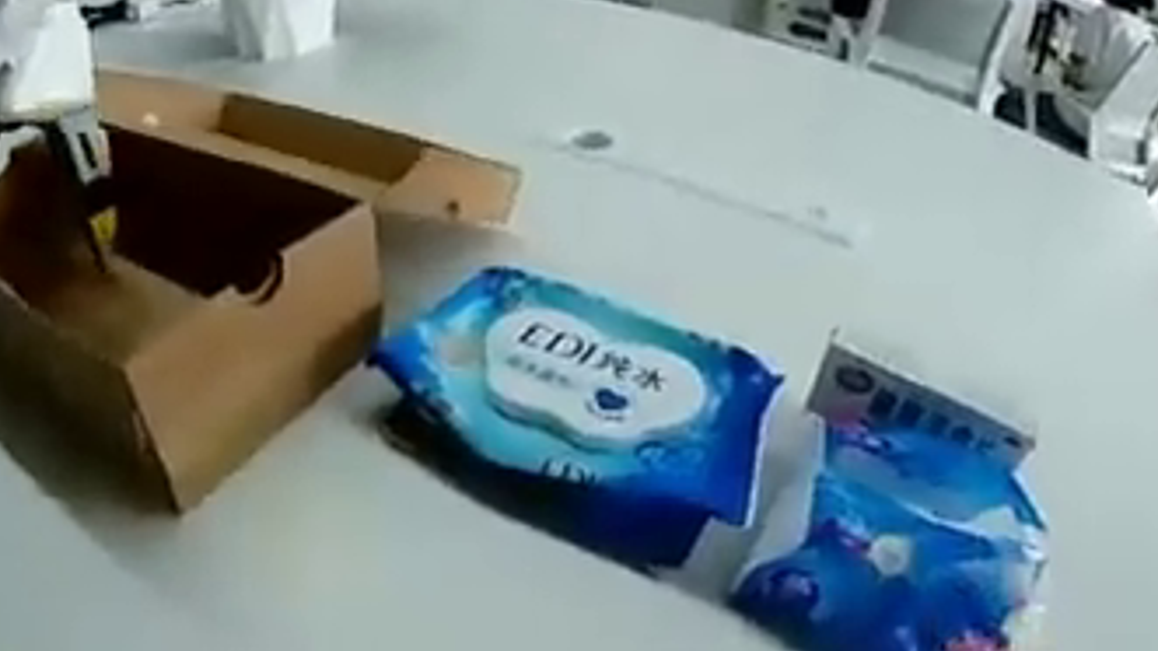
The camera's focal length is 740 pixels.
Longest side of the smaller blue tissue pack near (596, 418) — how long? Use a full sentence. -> A ruler laid along the smaller blue tissue pack near (596, 418) would read about 18.1 cm.
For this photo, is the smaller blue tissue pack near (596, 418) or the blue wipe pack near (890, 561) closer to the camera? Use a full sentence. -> In the comparison between the smaller blue tissue pack near (596, 418) and the blue wipe pack near (890, 561), the closer to the camera is the blue wipe pack.
